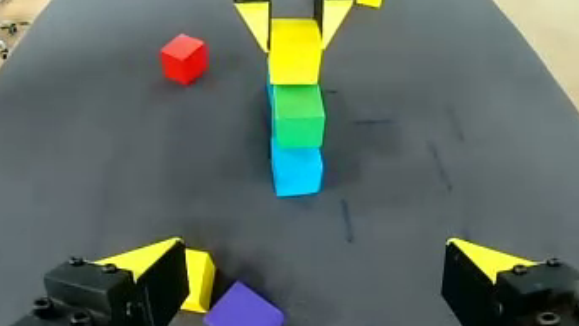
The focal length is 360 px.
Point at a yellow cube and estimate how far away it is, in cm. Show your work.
Pixel: (296, 38)
Edge pixels: (295, 19), (295, 83)
Size in pixels = 83 - 19 = 64 px
True size ≈ 4.2 cm
Depth = focal length · true size / size in pixels = 360 · 4.2 / 64 = 23.6 cm
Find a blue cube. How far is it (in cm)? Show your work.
Pixel: (296, 166)
Edge pixels: (272, 167), (323, 167)
Size in pixels = 323 - 272 = 51 px
True size ≈ 3.2 cm
Depth = focal length · true size / size in pixels = 360 · 3.2 / 51 = 22.6 cm
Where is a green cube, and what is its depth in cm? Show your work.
Pixel: (296, 105)
Edge pixels: (298, 86), (298, 147)
Size in pixels = 147 - 86 = 61 px
True size ≈ 3.8 cm
Depth = focal length · true size / size in pixels = 360 · 3.8 / 61 = 22.4 cm
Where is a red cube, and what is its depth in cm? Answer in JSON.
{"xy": [184, 56], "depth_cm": 28.3}
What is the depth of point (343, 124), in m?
0.292
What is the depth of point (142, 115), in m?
0.273
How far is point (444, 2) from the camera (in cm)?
46.8
